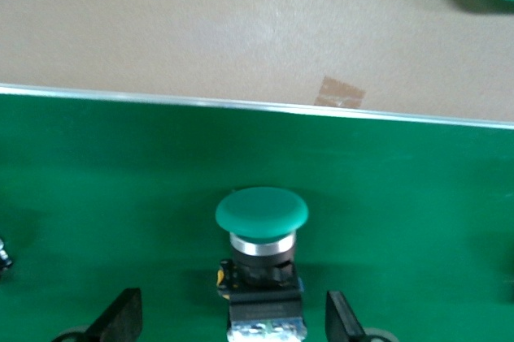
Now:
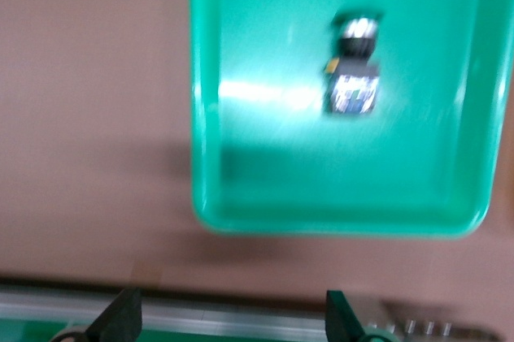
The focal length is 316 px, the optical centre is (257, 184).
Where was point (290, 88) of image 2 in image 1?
out of view
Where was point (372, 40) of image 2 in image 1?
out of view
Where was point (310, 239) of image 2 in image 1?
out of view
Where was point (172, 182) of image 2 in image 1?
out of view
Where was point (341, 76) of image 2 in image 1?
out of view
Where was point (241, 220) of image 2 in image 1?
out of view
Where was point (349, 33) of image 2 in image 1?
out of view
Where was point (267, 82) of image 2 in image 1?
out of view
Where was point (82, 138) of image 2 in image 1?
out of view
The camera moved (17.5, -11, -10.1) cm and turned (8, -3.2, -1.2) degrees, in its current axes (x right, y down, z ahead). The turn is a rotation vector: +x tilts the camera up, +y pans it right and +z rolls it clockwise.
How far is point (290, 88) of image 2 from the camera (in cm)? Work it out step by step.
Match in image 1: out of view, so can't triangulate
Depth by eye ≈ 27.4 cm
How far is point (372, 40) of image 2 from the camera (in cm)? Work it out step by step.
Match in image 1: out of view, so can't triangulate
Depth by eye ≈ 24.4 cm
